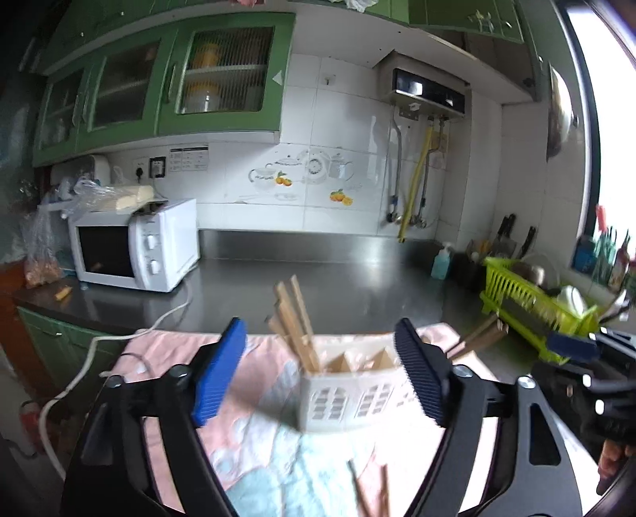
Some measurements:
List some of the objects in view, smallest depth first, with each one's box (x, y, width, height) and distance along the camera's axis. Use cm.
- white plastic basket: [298, 334, 119, 98], 27.1 cm
- white microwave: [69, 199, 131, 93], 56.9 cm
- water heater: [376, 51, 91, 68], 70.3 cm
- yellow gas pipe: [398, 117, 37, 126], 97.0 cm
- soap dispenser bottle: [430, 243, 22, 37], 97.3 cm

